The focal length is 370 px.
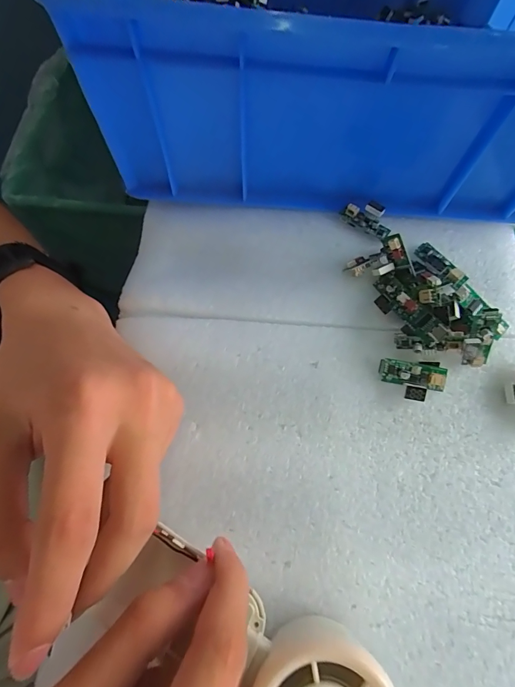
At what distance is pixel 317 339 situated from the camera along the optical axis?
9.02 inches

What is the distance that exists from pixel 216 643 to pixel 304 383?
0.13 metres

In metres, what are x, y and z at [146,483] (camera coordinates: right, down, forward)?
(-0.042, 0.054, 0.147)

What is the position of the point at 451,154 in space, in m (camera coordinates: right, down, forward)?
(0.124, -0.121, 0.226)

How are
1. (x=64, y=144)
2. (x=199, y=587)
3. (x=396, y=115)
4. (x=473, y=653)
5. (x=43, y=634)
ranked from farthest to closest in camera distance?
(x=64, y=144), (x=396, y=115), (x=473, y=653), (x=199, y=587), (x=43, y=634)

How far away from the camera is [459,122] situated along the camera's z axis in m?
0.20

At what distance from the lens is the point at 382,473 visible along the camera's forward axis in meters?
0.20

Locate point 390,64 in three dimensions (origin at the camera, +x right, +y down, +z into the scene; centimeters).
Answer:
(6.3, -13.1, 16.6)

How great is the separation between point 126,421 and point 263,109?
0.18m

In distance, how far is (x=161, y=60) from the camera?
0.18 meters

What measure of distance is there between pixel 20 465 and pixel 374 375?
180 millimetres

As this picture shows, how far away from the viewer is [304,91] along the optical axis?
18.7 cm

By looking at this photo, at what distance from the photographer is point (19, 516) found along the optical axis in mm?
144

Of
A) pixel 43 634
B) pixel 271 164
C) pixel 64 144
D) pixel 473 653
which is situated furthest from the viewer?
pixel 64 144

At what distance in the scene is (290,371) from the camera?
8.71 inches

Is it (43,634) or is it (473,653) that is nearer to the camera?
(43,634)

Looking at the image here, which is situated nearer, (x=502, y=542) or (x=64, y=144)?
(x=502, y=542)

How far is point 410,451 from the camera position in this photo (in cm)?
20.8

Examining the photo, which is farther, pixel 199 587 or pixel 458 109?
pixel 458 109

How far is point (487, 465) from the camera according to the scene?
0.21 metres

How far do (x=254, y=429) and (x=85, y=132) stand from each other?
3.038 ft

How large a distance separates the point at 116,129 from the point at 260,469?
21.7 cm

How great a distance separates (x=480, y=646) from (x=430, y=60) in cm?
27.5
